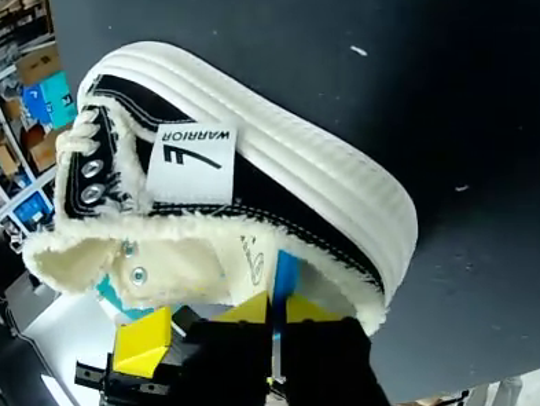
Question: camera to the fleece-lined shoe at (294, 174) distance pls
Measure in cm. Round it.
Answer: 11 cm

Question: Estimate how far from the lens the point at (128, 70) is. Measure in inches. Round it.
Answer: 5 in

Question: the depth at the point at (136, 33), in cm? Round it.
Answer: 17 cm

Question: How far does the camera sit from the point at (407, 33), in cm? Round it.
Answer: 7 cm

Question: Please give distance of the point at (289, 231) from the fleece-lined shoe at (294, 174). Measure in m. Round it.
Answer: 0.02 m

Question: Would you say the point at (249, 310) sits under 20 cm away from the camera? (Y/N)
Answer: Y

